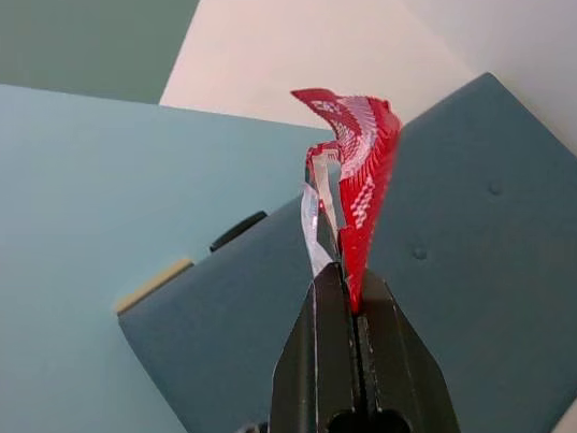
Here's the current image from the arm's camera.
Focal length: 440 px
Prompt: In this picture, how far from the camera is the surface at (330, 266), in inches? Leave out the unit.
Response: 3.6

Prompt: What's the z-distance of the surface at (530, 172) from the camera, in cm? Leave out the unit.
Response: 83.4

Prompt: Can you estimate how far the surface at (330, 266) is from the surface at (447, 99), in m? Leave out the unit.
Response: 0.870

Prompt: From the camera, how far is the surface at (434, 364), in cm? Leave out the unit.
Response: 7.4

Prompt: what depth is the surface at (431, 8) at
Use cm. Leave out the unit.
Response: 88.3

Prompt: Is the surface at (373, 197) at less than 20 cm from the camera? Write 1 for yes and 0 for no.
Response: 1

